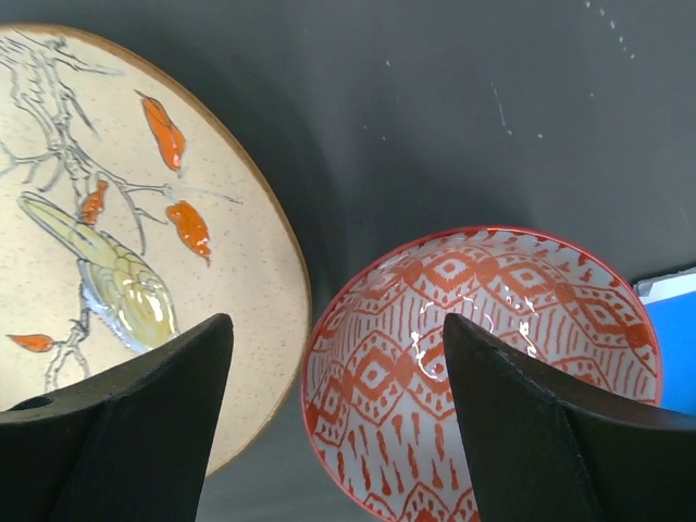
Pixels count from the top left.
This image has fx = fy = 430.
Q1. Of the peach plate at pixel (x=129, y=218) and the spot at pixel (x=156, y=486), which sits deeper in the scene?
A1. peach plate at pixel (x=129, y=218)

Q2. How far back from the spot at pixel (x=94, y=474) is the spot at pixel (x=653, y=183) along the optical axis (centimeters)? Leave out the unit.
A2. 10.5

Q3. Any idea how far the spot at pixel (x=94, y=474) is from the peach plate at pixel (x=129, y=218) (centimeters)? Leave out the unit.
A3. 13.7

